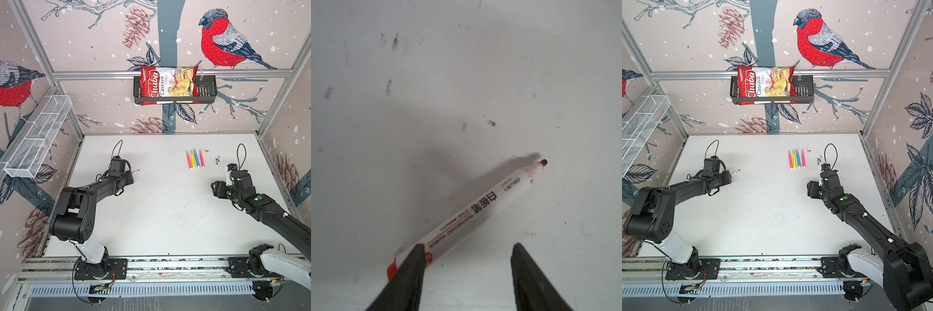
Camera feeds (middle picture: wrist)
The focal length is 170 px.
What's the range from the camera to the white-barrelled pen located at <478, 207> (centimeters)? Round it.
It's 12 centimeters away.
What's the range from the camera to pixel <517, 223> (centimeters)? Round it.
It's 13 centimeters away.
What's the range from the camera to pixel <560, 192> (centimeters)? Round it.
It's 14 centimeters away.
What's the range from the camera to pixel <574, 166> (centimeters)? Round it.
It's 15 centimeters away.
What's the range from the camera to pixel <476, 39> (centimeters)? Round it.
It's 15 centimeters away.
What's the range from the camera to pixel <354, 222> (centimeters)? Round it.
It's 11 centimeters away.
